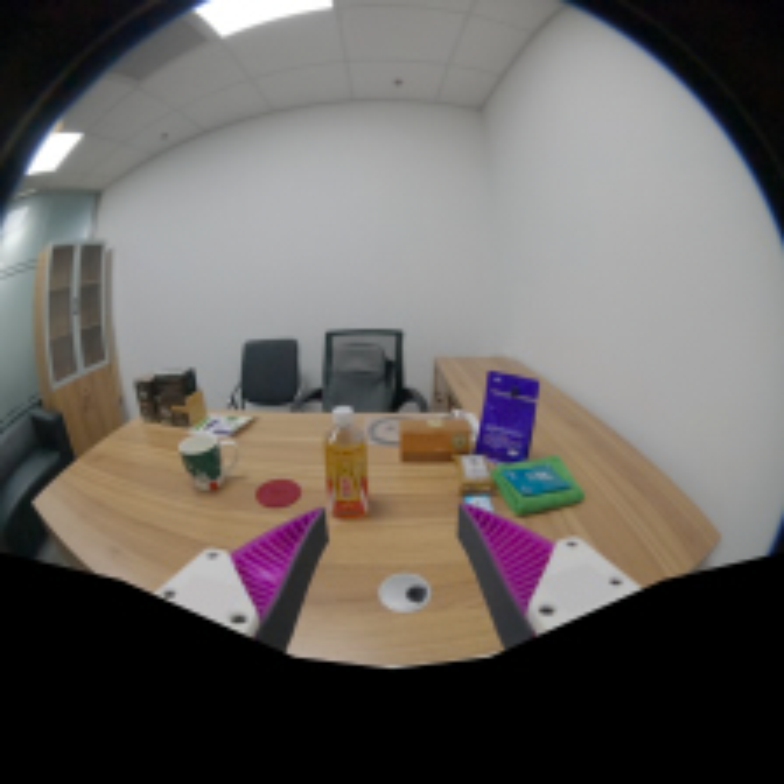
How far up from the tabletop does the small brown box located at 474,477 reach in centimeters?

3.7cm

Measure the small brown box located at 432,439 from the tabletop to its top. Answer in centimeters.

7.9cm

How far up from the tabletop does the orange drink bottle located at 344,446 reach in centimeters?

17.6cm

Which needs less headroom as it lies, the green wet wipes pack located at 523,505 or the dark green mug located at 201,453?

the green wet wipes pack

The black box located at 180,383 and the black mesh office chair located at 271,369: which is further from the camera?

the black mesh office chair

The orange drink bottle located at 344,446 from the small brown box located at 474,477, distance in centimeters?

25.8cm

